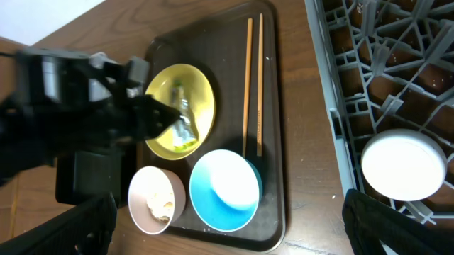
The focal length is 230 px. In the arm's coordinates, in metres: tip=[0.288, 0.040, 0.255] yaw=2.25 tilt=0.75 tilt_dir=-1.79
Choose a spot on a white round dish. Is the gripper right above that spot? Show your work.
White round dish: pixel (403, 164)
Spot straight below the gripper: (320, 173)
Error right in the picture ≈ 0.081 m
Error up in the picture ≈ 0.017 m
Picture right, in the arm's axes = (cos(yaw), sin(yaw)) = (cos(2.25), sin(2.25)) = (-0.628, 0.778)
Picture up, in the arm's axes = (-sin(yaw), cos(yaw)) = (-0.778, -0.628)
Move = error right · picture right + error up · picture up = 0.081 · (-0.628, 0.778) + 0.017 · (-0.778, -0.628) = (-0.064, 0.052) m
New position = tip + move = (0.288, 0.040) + (-0.064, 0.052) = (0.224, 0.092) m
Length of the move = √((-0.064)² + 0.052²) = 0.082 m
Lined up (within 0.02 m)? 0.082 ≥ 0.02, so no
